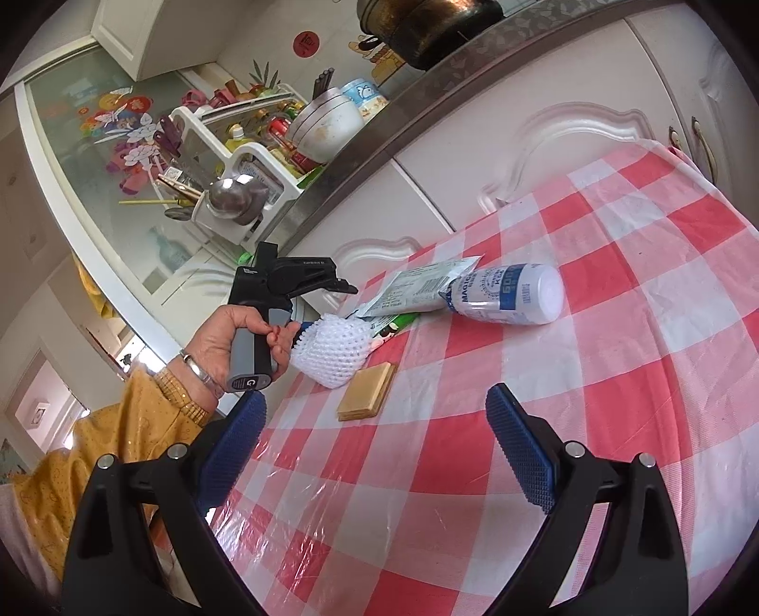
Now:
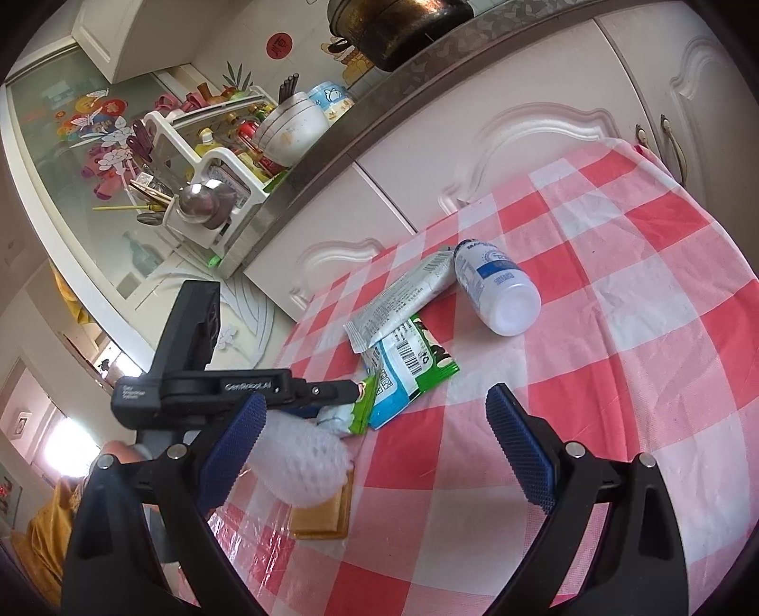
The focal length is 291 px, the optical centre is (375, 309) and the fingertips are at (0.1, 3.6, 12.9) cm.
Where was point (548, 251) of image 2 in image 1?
[595, 251]
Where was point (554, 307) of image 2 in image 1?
[605, 307]
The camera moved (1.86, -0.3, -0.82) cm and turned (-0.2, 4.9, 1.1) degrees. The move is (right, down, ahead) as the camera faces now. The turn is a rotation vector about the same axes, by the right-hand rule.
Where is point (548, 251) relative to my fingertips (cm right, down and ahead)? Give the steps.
In image 1: (595, 251)
Lens distortion: too large to triangulate
Depth by eye ≈ 20.0 cm
Right of the camera ≈ 13.8 cm
Down from the camera ≈ -4.6 cm
Offset = (right, down, depth) − fingertips = (13.8, -4.6, 20.0) − (0.1, 3.6, 12.9) = (13.7, -8.2, 7.1) cm
Between the fingers? no
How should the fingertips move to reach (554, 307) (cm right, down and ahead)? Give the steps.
In image 1: (605, 307)
Lens distortion: too large to triangulate
Depth by eye ≈ 16.4 cm
Right of the camera ≈ 11.6 cm
Down from the camera ≈ -0.1 cm
Offset = (right, down, depth) − fingertips = (11.6, -0.1, 16.4) − (0.1, 3.6, 12.9) = (11.5, -3.7, 3.5) cm
Between the fingers? no
